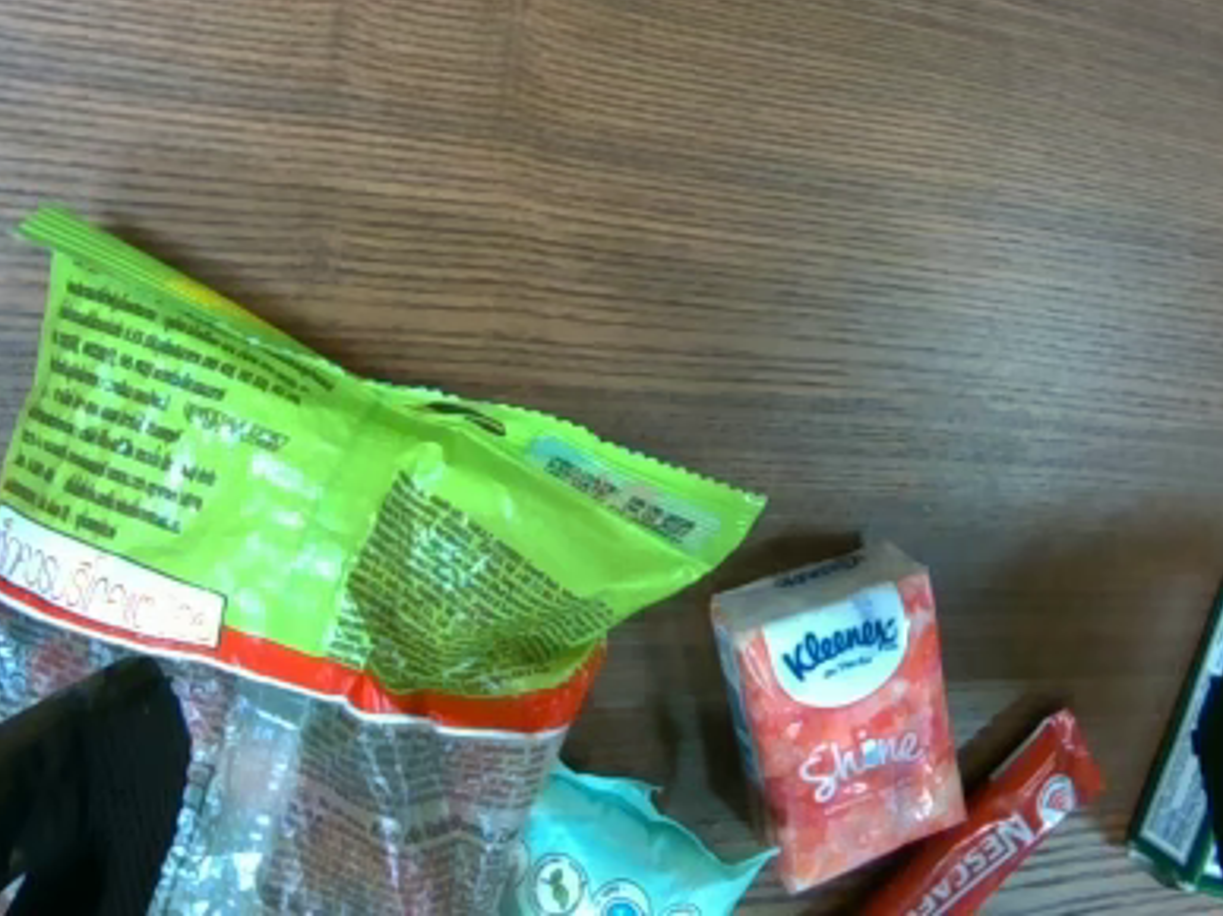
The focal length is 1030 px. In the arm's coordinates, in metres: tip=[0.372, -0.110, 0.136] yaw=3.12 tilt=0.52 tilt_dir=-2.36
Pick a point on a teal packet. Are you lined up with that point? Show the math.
Teal packet: at (614, 857)
Where the gripper would land: (483, 475)
Offset right in the picture ≈ 0.031 m
Offset up in the picture ≈ -0.094 m
Picture right, in the arm's axes = (cos(yaw), sin(yaw)) = (cos(3.12), sin(3.12)) = (-1.000, 0.022)
Picture up, in the arm's axes = (-sin(yaw), cos(yaw)) = (-0.022, -1.000)
Move = offset right × picture right + offset up × picture up = 0.031 × (-1.000, 0.022) + (-0.094) × (-0.022, -1.000) = (-0.029, 0.095) m
Target = tip + move = (0.372, -0.110) + (-0.029, 0.095) = (0.343, -0.015) m
Distance to move = √((-0.029)² + 0.095²) = 0.099 m
Lined up (within 0.02 m)? 0.099 ≥ 0.02, so no
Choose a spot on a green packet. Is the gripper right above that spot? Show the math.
Green packet: at (383, 541)
Where the gripper would land: (483, 475)
Offset right in the picture ≈ -0.019 m
Offset up in the picture ≈ -0.010 m
Picture right, in the arm's axes = (cos(yaw), sin(yaw)) = (cos(3.12), sin(3.12)) = (-1.000, 0.022)
Picture up, in the arm's axes = (-sin(yaw), cos(yaw)) = (-0.022, -1.000)
Move = offset right × picture right + offset up × picture up = -0.019 × (-1.000, 0.022) + (-0.010) × (-0.022, -1.000) = (0.019, 0.010) m
Target = tip + move = (0.372, -0.110) + (0.019, 0.010) = (0.391, -0.100) m
Distance to move = √(0.019² + 0.010²) = 0.021 m
Lined up (within 0.02 m)? 0.021 ≥ 0.02, so no
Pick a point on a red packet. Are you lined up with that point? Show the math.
Red packet: at (1044, 784)
Where the gripper would land: (483, 475)
Offset right in the picture ≈ 0.166 m
Offset up in the picture ≈ -0.109 m
Picture right, in the arm's axes = (cos(yaw), sin(yaw)) = (cos(3.12), sin(3.12)) = (-1.000, 0.022)
Picture up, in the arm's axes = (-sin(yaw), cos(yaw)) = (-0.022, -1.000)
Move = offset right × picture right + offset up × picture up = 0.166 × (-1.000, 0.022) + (-0.109) × (-0.022, -1.000) = (-0.164, 0.113) m
Target = tip + move = (0.372, -0.110) + (-0.164, 0.113) = (0.208, 0.003) m
Distance to move = √((-0.164)² + 0.113²) = 0.199 m
Lined up (within 0.02 m)? 0.199 ≥ 0.02, so no
